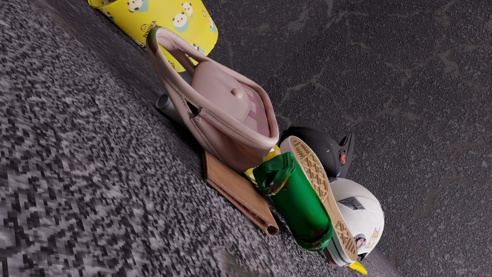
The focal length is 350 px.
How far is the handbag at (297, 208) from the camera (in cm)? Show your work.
Edge pixels: (267, 160), (322, 249)
Physical span ≈ 15.2 cm
Span in pixels = √((322 - 267)² + (249 - 160)²) = 105 px
Depth = focal length · physical span / span in pixels = 350 · 15.2 / 105 = 50.7 cm
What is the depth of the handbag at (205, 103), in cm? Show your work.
Edge pixels: (146, 44), (277, 140)
Physical span ≈ 24.8 cm
Span in pixels = √((277 - 146)² + (140 - 44)²) = 162 px
Depth = focal length · physical span / span in pixels = 350 · 24.8 / 162 = 53.6 cm
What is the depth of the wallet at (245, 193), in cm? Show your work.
Edge pixels: (203, 159), (277, 225)
Physical span ≈ 12.7 cm
Span in pixels = √((277 - 203)² + (225 - 159)²) = 99 px
Depth = focal length · physical span / span in pixels = 350 · 12.7 / 99 = 44.9 cm
